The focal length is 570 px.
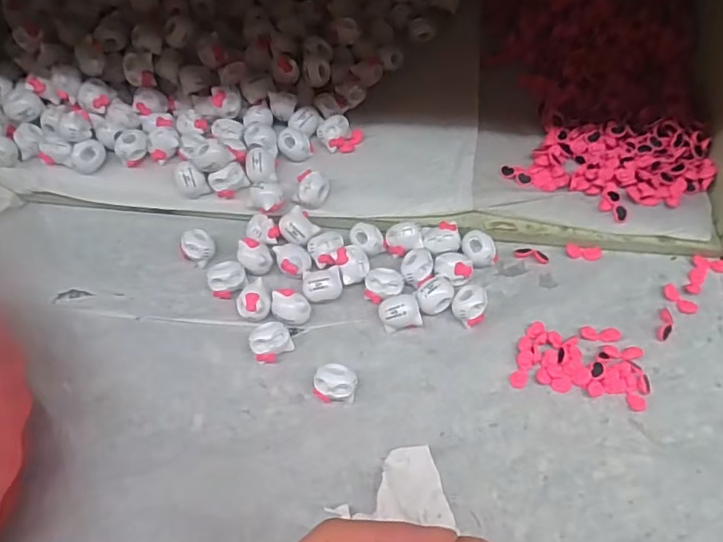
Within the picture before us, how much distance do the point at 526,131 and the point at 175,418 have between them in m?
0.325

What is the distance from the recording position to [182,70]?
0.450 metres

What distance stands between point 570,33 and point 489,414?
1.065 feet

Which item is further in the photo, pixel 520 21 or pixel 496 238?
pixel 520 21

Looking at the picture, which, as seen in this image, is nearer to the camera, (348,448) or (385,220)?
(348,448)

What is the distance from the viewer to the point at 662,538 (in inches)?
11.86

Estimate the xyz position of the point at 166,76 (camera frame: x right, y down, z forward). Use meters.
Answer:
(-0.155, -0.154, 0.452)

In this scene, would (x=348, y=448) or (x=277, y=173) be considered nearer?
(x=348, y=448)

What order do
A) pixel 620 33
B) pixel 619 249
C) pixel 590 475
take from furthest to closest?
1. pixel 620 33
2. pixel 619 249
3. pixel 590 475

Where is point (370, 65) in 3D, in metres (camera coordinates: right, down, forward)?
(0.007, -0.169, 0.467)

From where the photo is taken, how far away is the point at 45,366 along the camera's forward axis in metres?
0.366

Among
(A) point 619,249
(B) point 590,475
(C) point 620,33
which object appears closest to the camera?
(B) point 590,475

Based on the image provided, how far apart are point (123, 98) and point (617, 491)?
17.33 inches

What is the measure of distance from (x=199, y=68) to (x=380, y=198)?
183mm

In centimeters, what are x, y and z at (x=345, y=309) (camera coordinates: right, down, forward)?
(-1.1, 2.6, 38.5)

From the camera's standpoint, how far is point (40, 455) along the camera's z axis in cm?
33.3

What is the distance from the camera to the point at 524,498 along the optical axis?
314 mm

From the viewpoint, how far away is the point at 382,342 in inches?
14.40

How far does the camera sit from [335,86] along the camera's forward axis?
457 millimetres

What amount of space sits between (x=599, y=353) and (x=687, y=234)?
11.0 centimetres

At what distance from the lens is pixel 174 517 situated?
316mm

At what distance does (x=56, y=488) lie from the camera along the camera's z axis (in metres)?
0.323

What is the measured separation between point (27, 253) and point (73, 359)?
0.098 m
